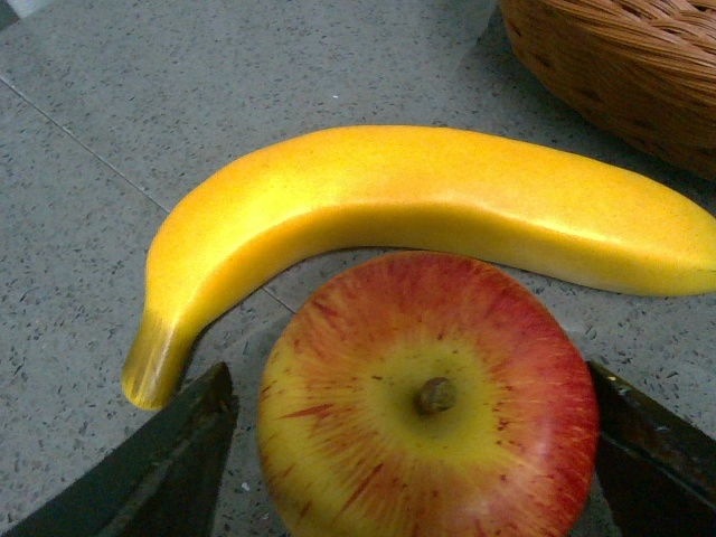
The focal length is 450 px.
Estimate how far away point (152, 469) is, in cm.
6.8
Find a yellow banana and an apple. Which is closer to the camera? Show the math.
Yellow banana: pixel (555, 213), depth ~ 13.2 cm
Apple: pixel (429, 403), depth ~ 7.8 cm
Comparison: 7.8 < 13.2
Closer: apple
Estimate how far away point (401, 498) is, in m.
0.072
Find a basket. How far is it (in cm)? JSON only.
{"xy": [630, 62], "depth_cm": 12.8}
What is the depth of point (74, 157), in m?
0.205
